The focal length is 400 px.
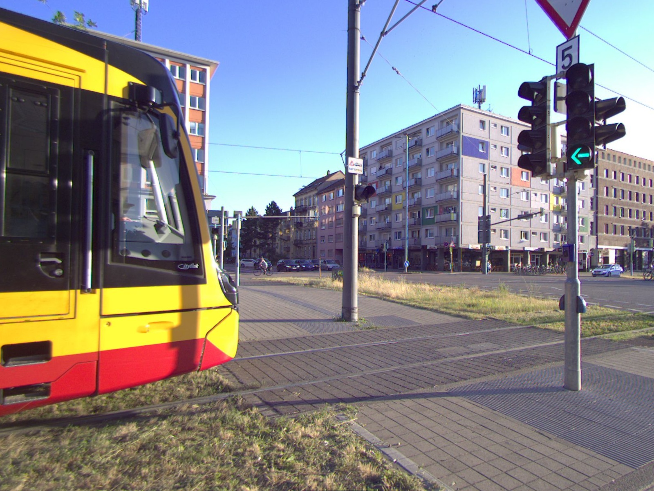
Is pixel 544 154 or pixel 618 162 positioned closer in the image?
pixel 544 154

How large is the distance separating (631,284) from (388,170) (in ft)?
153

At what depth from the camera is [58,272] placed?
333cm

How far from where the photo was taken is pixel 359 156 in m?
9.21

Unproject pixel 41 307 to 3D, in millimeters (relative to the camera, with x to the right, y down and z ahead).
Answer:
(-2196, 462, 3260)

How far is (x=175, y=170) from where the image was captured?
3.98 m

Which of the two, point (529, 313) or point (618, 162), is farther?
point (618, 162)

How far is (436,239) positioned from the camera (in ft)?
176

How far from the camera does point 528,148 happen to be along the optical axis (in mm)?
4644

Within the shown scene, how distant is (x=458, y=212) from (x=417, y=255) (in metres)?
16.6

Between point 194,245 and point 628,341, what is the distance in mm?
7331

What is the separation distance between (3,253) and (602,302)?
15.0 meters

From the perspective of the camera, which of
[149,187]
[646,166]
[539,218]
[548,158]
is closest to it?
[548,158]

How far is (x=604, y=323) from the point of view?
8808mm

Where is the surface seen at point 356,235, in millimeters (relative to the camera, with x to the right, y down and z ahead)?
(5618, -1681, 74756)

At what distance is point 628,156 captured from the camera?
231 feet

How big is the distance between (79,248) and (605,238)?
265ft

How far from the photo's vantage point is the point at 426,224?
5660cm

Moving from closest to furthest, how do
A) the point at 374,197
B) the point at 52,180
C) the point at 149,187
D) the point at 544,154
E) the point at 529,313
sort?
the point at 52,180 → the point at 544,154 → the point at 149,187 → the point at 529,313 → the point at 374,197

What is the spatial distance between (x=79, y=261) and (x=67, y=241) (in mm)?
178

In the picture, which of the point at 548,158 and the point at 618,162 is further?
the point at 618,162

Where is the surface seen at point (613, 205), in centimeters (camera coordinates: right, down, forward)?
(5083, -689, 6811)

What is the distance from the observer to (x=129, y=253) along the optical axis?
11.9 ft
